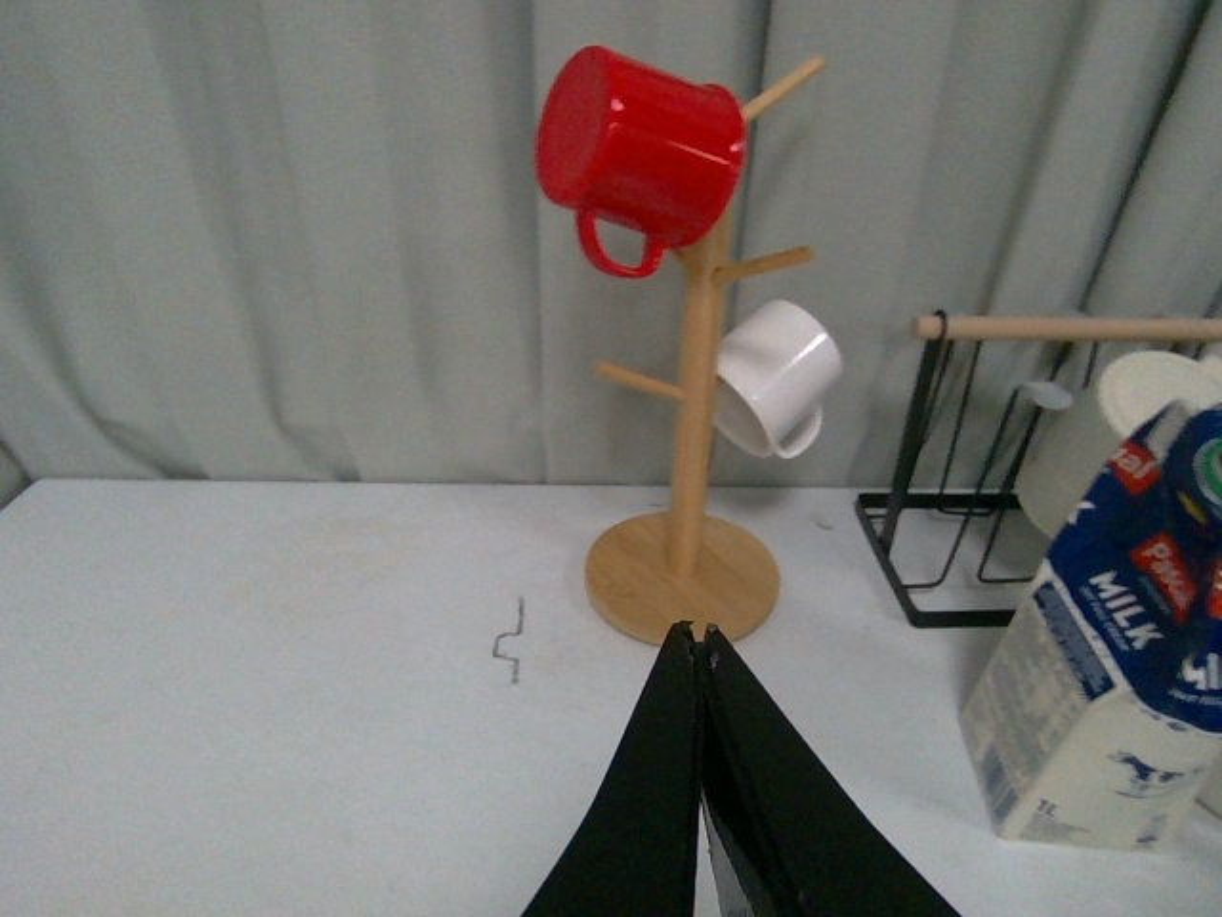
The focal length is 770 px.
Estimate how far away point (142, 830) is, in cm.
35.2
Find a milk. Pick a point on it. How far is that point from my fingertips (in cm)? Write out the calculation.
Where the fingertips would meet: at (677, 631), depth ~ 10.2 cm
Milk: at (1117, 669), depth ~ 29.4 cm
Ahead = object depth - fingertip depth = 29.4 - 10.2 = 19.2 cm
Right of the fingertips ~ 18.8 cm
Down from the fingertips ~ 5.6 cm
Distance = sqrt(ahead**2 + right**2 + down**2) = sqrt(19.2**2 + 18.8**2 + 5.6**2) = 27.4 cm
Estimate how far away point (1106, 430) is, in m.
0.383
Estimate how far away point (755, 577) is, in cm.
48.7
